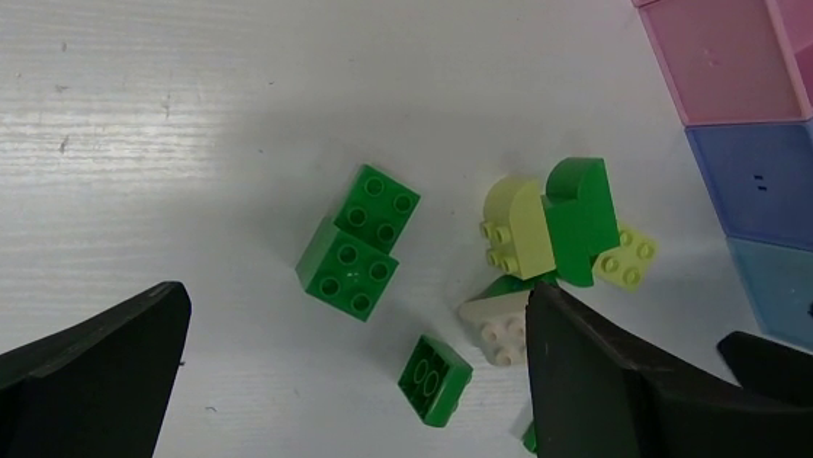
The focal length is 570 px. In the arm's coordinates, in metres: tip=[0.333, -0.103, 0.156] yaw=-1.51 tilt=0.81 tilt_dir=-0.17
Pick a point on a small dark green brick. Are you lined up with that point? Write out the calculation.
Small dark green brick: at (436, 375)
Where the gripper would land if it went straight down: (285, 239)
Offset right in the picture ≈ 0.071 m
Offset up in the picture ≈ -0.066 m
Picture right, in the arm's axes = (cos(yaw), sin(yaw)) = (cos(-1.51), sin(-1.51)) = (0.061, -0.998)
Picture up, in the arm's axes = (-sin(yaw), cos(yaw)) = (0.998, 0.061)
Move = offset right × picture right + offset up × picture up = 0.071 × (0.061, -0.998) + (-0.066) × (0.998, 0.061) = (-0.062, -0.075) m
New position = tip + move = (0.333, -0.103) + (-0.062, -0.075) = (0.271, -0.178) m
Length of the move = √((-0.062)² + (-0.075)²) = 0.097 m
Lined up (within 0.02 m)? 0.097 ≥ 0.02, so no
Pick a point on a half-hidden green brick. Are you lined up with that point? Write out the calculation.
Half-hidden green brick: at (341, 272)
Where the gripper would land if it went straight down: (285, 239)
Offset right in the picture ≈ 0.019 m
Offset up in the picture ≈ -0.010 m
Picture right, in the arm's axes = (cos(yaw), sin(yaw)) = (cos(-1.51), sin(-1.51)) = (0.061, -0.998)
Picture up, in the arm's axes = (-sin(yaw), cos(yaw)) = (0.998, 0.061)
Move = offset right × picture right + offset up × picture up = 0.019 × (0.061, -0.998) + (-0.010) × (0.998, 0.061) = (-0.009, -0.020) m
New position = tip + move = (0.333, -0.103) + (-0.009, -0.020) = (0.324, -0.123) m
Length of the move = √((-0.009)² + (-0.020)²) = 0.022 m
Lined up (within 0.02 m)? 0.022 ≥ 0.02, so no
